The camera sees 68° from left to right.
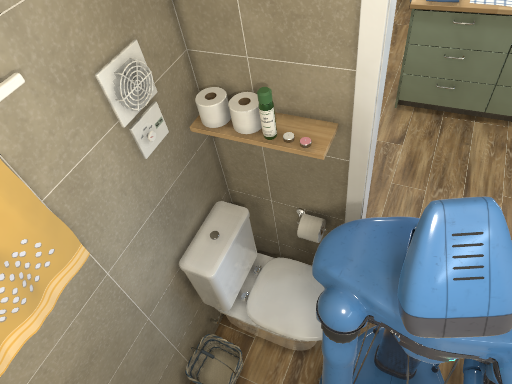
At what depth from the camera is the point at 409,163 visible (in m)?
2.787

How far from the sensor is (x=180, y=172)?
145.8cm

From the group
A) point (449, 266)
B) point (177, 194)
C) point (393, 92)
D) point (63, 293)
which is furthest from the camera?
point (393, 92)

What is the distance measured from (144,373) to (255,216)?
0.868 m

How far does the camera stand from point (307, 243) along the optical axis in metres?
1.953

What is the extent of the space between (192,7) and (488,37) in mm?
2199

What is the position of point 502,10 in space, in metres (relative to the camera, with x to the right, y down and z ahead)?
(1.500, -1.105, 2.320)

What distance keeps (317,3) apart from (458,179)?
2.091 meters

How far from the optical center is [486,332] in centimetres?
76.7

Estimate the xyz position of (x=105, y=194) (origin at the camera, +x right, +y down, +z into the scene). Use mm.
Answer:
(-444, 7, 1124)

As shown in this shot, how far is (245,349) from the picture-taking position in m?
2.098

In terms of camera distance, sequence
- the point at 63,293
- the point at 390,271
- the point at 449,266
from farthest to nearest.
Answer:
the point at 63,293 → the point at 390,271 → the point at 449,266

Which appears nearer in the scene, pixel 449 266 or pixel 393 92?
pixel 449 266

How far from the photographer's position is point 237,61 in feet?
4.125

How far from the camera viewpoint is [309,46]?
110.5cm

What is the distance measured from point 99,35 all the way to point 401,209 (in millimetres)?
2147

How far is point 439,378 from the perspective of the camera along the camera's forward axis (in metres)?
1.645

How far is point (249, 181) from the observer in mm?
1752

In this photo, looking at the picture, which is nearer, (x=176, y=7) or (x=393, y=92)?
(x=176, y=7)

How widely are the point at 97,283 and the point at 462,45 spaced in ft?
8.794

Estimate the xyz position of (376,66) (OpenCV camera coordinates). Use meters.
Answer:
(0.333, -0.347, 1.053)

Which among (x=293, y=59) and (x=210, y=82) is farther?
(x=210, y=82)

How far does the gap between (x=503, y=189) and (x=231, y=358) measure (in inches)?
80.90
